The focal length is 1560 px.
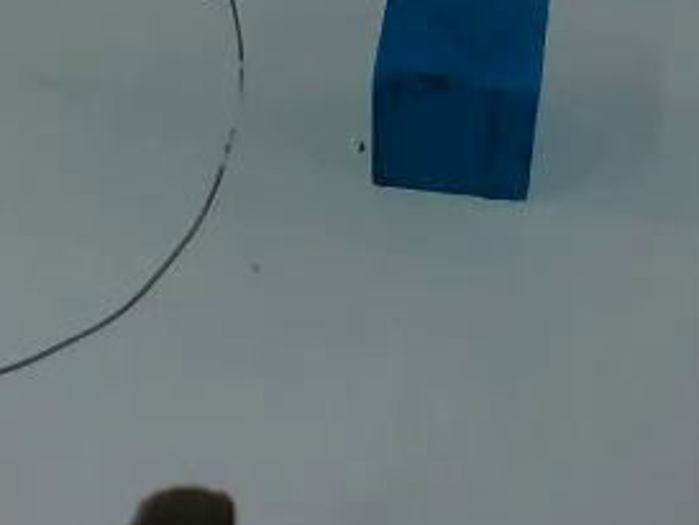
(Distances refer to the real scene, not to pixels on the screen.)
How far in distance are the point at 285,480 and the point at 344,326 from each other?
2.06 inches

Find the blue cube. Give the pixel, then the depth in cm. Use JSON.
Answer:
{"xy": [459, 83], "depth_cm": 44.0}

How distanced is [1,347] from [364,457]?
0.368 feet

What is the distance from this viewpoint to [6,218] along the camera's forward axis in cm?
48.3

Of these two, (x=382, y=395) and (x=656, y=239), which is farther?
(x=656, y=239)

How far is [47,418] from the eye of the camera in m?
0.437

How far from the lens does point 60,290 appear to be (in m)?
0.465

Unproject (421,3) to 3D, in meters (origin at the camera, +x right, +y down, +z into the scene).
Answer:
(0.021, -0.077, 0.459)

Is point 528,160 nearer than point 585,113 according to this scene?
Yes

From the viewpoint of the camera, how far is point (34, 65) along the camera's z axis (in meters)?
0.524

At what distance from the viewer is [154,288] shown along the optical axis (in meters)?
0.464

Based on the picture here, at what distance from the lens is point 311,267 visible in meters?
0.466

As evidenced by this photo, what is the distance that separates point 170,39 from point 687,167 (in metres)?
0.178

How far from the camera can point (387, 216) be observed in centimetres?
47.7

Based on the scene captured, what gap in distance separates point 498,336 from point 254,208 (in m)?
0.087

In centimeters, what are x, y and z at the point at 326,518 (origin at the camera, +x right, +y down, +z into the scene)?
(-0.6, 6.7, 41.5)

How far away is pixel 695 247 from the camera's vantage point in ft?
1.529

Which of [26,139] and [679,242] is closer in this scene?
[679,242]
